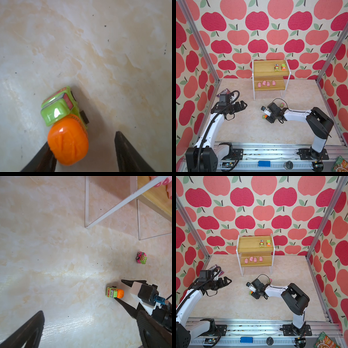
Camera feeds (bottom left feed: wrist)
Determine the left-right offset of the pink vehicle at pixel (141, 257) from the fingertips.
right 21.5 centimetres
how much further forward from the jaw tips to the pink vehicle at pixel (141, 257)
29.8 centimetres
